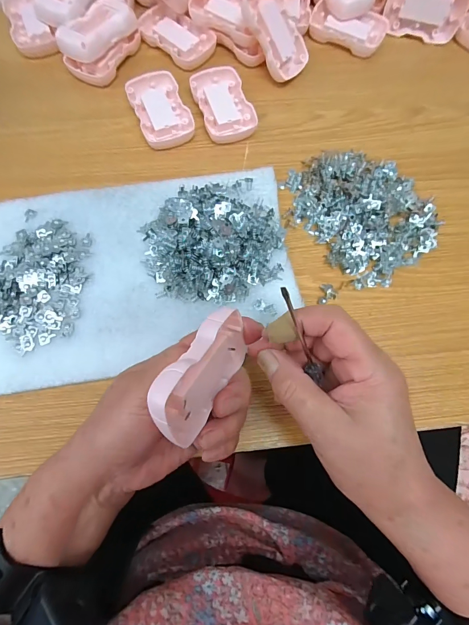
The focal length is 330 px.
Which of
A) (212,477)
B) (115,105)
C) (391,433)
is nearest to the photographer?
(391,433)

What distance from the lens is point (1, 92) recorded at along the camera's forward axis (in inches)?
14.67

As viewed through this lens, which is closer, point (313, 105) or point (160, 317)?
point (160, 317)

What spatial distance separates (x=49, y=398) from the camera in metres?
0.290

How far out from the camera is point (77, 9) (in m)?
0.374

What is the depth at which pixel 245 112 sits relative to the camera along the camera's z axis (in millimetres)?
363

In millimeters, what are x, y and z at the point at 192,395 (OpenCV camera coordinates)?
(-26, 50, 202)

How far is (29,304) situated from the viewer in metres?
0.301

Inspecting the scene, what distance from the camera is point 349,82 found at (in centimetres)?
39.5

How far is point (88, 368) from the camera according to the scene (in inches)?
11.35

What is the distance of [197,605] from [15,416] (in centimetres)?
20.9

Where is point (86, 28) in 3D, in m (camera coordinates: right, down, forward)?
(-0.161, -0.308, 0.362)

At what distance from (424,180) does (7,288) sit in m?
0.434

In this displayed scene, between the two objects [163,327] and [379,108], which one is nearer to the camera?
[163,327]

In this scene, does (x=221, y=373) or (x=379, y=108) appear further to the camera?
(x=379, y=108)

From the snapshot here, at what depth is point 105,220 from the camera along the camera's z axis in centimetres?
32.7

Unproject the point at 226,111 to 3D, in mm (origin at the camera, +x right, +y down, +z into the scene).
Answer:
(-8, -218, 361)

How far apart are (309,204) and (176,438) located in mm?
256

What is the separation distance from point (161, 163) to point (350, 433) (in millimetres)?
321

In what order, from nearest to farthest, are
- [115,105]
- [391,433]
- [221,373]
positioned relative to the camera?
[391,433], [221,373], [115,105]

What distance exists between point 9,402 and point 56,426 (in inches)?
1.84

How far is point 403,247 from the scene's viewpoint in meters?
0.327

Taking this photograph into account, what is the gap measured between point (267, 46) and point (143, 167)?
0.187 m
